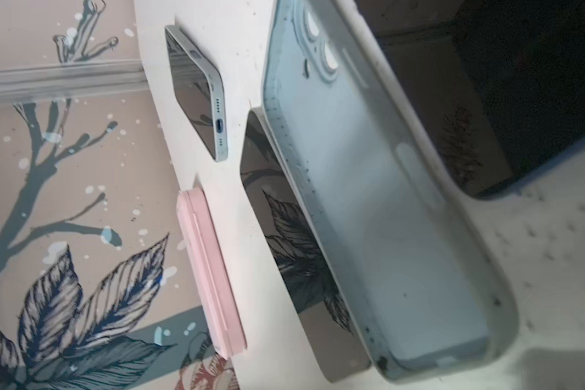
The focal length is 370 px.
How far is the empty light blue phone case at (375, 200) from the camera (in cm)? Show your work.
Physical size ≈ 16.8 cm
Edge pixels: (275, 4), (462, 369)
Size in pixels = √((462 − 275)² + (369 − 4)²) = 410 px
Depth = focal length × physical size / size in pixels = 370 × 16.8 / 410 = 15.2 cm
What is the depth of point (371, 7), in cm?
11.3
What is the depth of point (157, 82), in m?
0.586
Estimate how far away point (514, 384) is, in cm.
10.8
